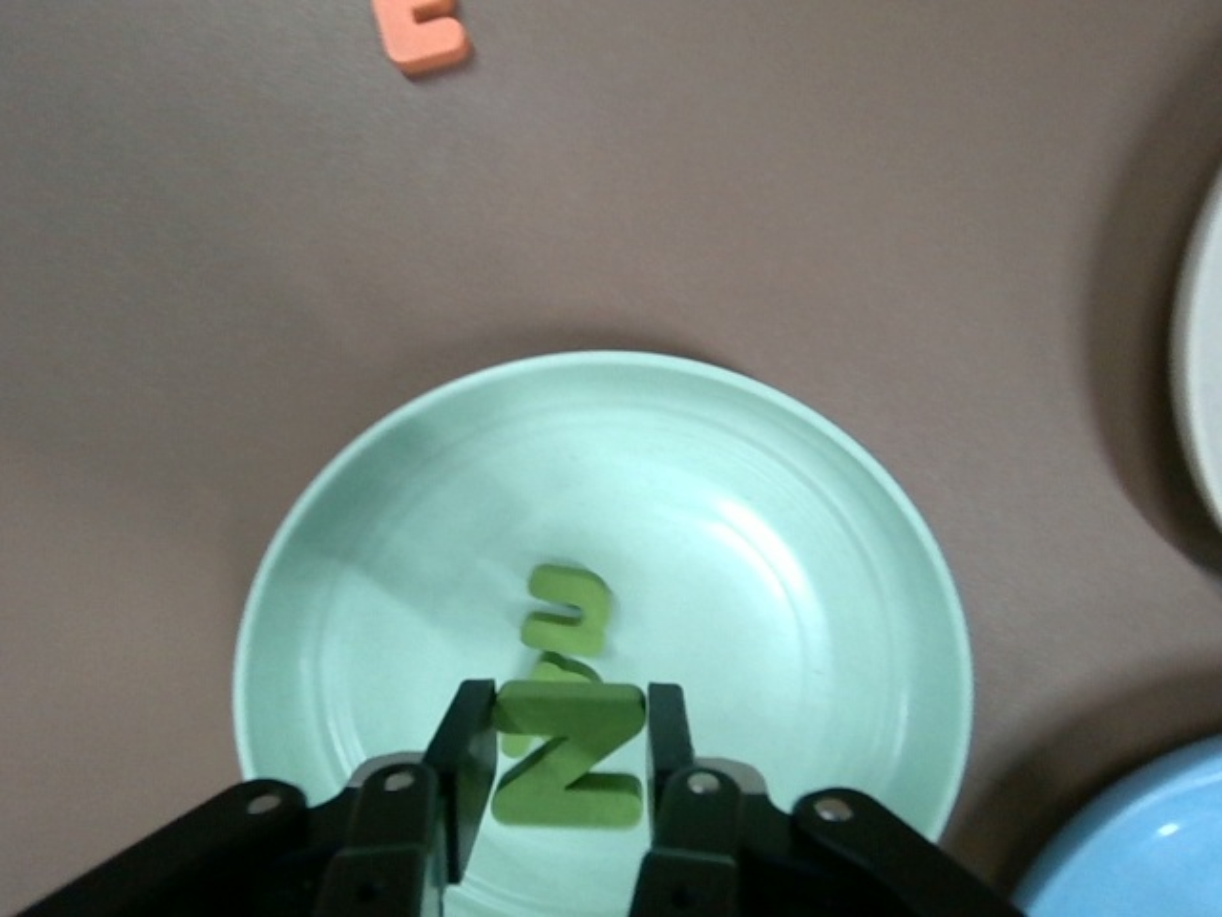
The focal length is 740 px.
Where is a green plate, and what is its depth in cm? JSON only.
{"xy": [774, 572], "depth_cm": 21.1}
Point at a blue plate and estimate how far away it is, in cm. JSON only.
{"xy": [1138, 851], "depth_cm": 22.8}
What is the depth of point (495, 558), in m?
0.209
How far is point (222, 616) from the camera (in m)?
0.218
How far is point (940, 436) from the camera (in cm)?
21.2
